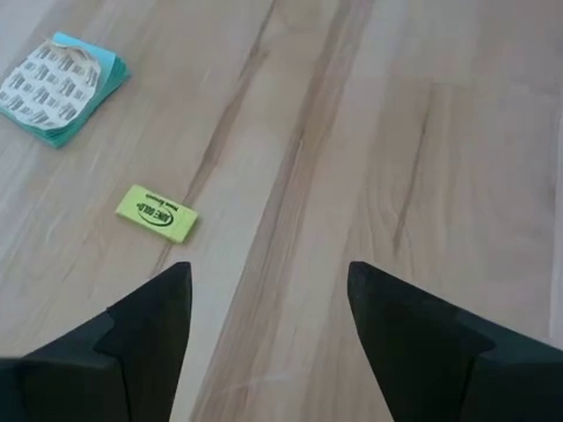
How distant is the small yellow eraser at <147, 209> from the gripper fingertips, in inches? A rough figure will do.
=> 5
